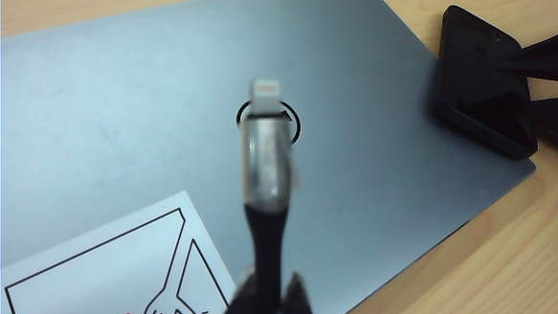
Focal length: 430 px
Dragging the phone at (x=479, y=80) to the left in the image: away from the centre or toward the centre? toward the centre
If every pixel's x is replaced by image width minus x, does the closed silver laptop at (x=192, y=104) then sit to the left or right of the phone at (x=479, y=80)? right
